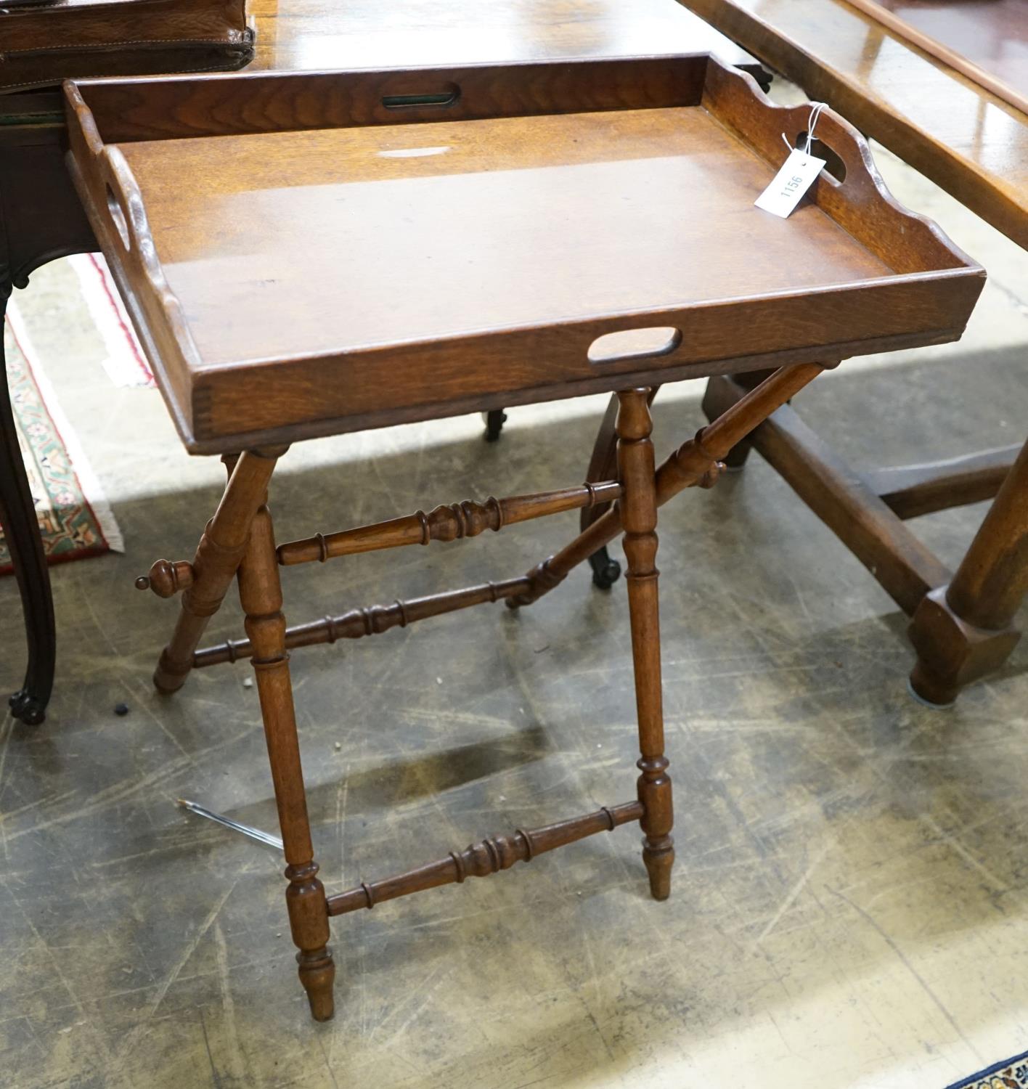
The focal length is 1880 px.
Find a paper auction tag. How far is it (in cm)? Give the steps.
Pixel: (790, 183)
Edges: (768, 210), (812, 156)
Size in pixels = √((812 − 768)² + (210 − 156)²) = 70 px
Physical size ≈ 6.1 cm
Distance = focal length × physical size ÷ size in pixels = 1880 × 6.1 ÷ 70 = 163.8 cm
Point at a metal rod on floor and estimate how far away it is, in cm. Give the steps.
Pixel: (232, 823)
Edges: (176, 799), (281, 845)
Size in pixels = √((281 − 176)² + (845 − 799)²) = 115 px
Physical size ≈ 11.4 cm
Distance = focal length × physical size ÷ size in pixels = 1880 × 11.4 ÷ 115 = 186.4 cm
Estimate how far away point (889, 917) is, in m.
1.85
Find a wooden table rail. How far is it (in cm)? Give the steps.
Pixel: (448, 523)
Edges: (281, 555), (621, 487)
Size in pixels = √((621 − 281)² + (555 − 487)²) = 347 px
Physical size ≈ 30.6 cm
Distance = focal length × physical size ÷ size in pixels = 1880 × 30.6 ÷ 347 = 165.8 cm
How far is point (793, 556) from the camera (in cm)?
228.4
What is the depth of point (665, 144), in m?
1.71
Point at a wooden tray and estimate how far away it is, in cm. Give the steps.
Pixel: (483, 239)
Edges: (98, 232), (980, 271)
Size in pixels = √((980 − 98)² + (271 − 232)²) = 883 px
Physical size ≈ 72.2 cm
Distance = focal length × physical size ÷ size in pixels = 1880 × 72.2 ÷ 883 = 153.7 cm
